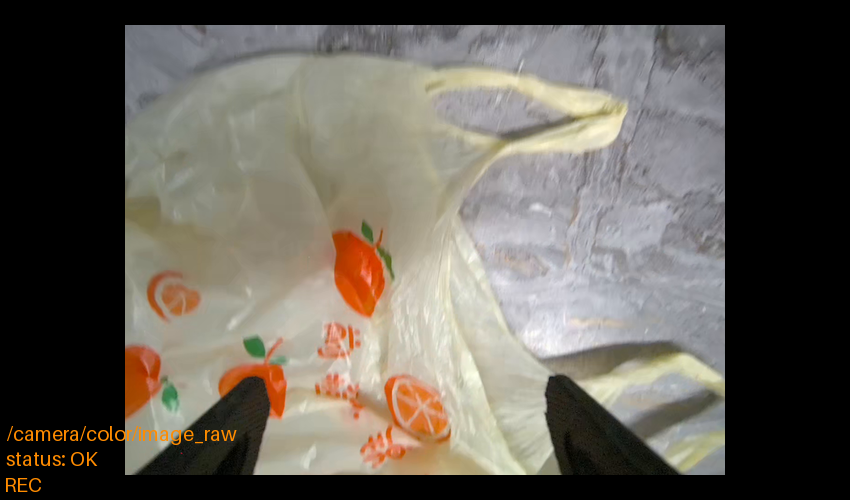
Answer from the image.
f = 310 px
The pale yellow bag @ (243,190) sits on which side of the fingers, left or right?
left
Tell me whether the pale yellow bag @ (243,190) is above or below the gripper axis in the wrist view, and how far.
up: 1.6 centimeters
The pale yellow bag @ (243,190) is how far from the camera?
approximately 19.7 centimeters
